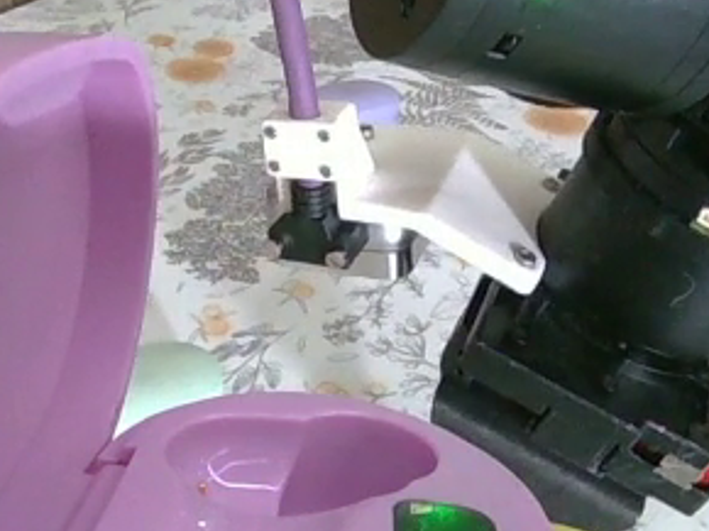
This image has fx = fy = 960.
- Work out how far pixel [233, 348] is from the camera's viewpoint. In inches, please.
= 15.9
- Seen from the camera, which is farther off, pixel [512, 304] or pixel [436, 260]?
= pixel [436, 260]
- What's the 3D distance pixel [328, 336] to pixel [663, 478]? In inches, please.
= 8.3
